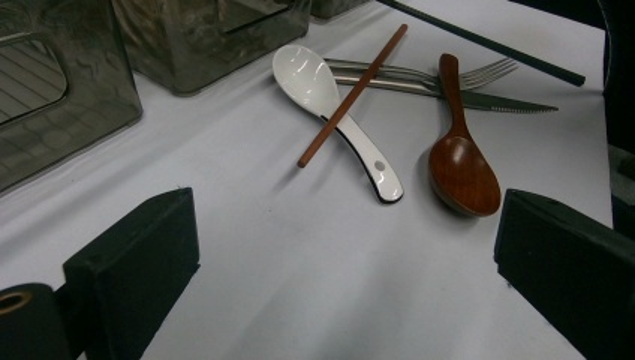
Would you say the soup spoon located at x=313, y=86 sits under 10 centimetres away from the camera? no
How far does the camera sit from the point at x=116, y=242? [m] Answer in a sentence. Looking through the camera, the point at x=116, y=242 is about 0.064 metres away.
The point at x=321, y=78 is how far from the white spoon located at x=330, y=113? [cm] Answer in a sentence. From the white spoon located at x=330, y=113 to the point at x=321, y=78 it is 3.6 centimetres.
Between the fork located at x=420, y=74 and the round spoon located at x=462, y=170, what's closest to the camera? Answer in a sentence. Between the fork located at x=420, y=74 and the round spoon located at x=462, y=170, the one closer to the camera is the round spoon.
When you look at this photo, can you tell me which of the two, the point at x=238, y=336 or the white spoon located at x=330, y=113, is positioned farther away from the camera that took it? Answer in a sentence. Seen from the camera, of the point at x=238, y=336 and the white spoon located at x=330, y=113 the further one is the white spoon located at x=330, y=113.
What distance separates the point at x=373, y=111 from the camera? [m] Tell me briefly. The point at x=373, y=111 sits 0.233 metres from the camera.
